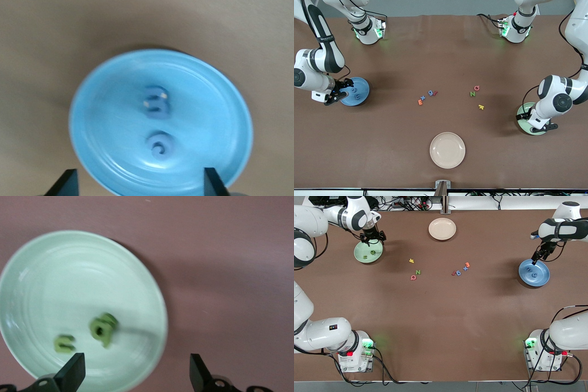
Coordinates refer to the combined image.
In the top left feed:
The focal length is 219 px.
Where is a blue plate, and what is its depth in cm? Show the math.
Location: (213, 106)
Edge pixels: (69, 129), (252, 129)
Apparent size = 252 - 69 = 183 px
Physical size ≈ 19.7 cm
Depth = focal length * physical size / apparent size = 219 * 19.7 / 183 = 23.6 cm
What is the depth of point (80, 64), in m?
0.242
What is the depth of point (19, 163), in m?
0.304
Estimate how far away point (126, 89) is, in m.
0.241
